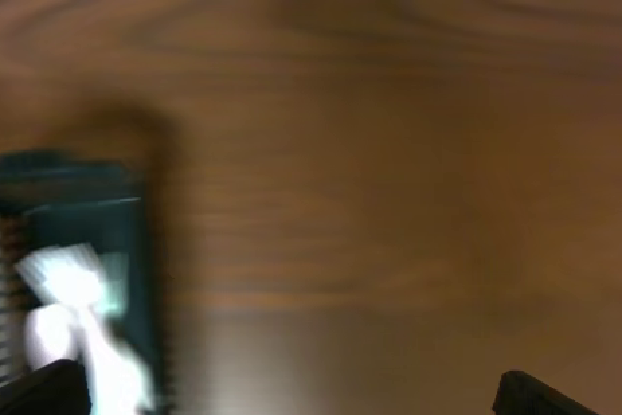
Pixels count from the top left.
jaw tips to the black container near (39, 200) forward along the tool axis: 253 millimetres
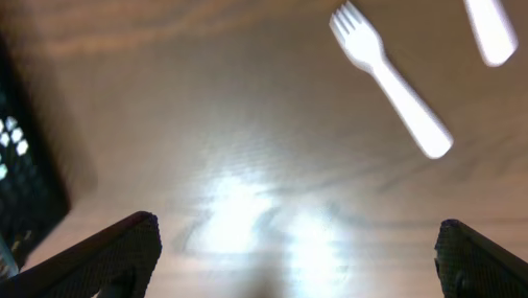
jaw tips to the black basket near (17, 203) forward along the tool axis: 171 millimetres
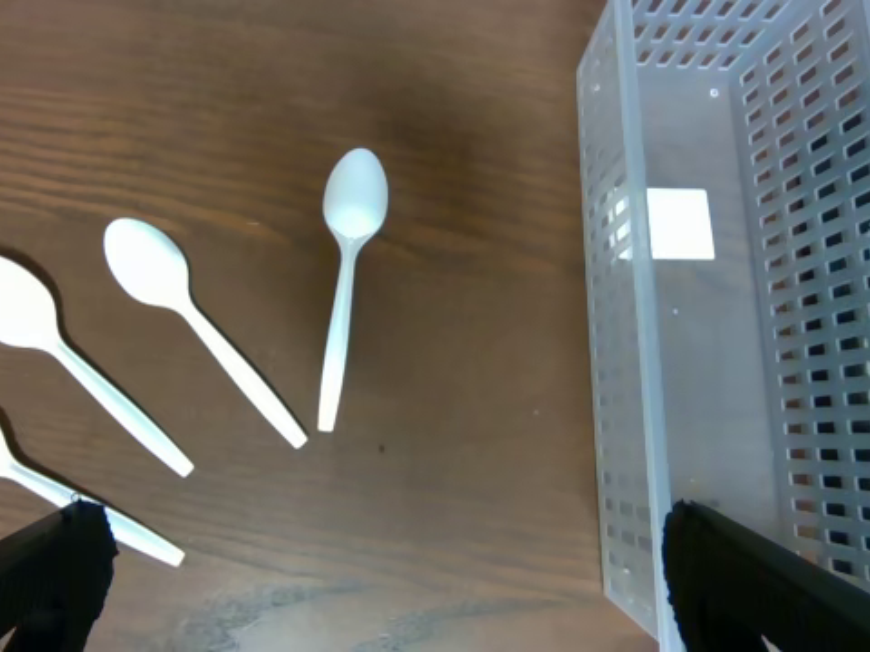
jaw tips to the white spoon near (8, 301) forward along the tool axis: 222 millimetres
